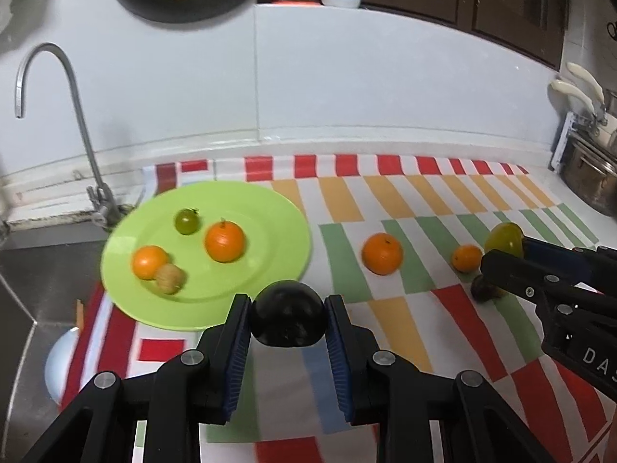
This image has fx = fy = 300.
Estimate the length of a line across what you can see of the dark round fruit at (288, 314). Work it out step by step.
Actual size ≈ 2.7 cm
Endpoints: (288, 280), (288, 347)
Size in the image = 347 - 280 = 67 px
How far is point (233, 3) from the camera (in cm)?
28.7
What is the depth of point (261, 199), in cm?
35.1
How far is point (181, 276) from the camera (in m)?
0.251
